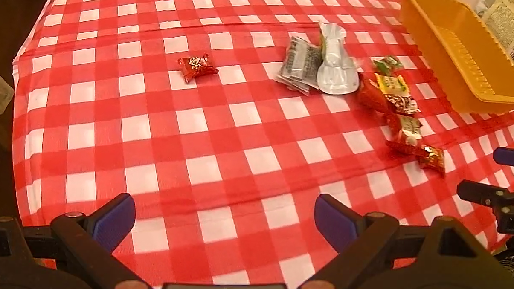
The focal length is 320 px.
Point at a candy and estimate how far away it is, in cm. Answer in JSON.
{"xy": [194, 67], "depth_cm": 33.9}
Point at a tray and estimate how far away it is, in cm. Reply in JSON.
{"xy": [478, 76], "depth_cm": 44.0}
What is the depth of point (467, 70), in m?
0.44
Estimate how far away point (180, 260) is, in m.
0.23
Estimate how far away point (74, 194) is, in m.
0.25
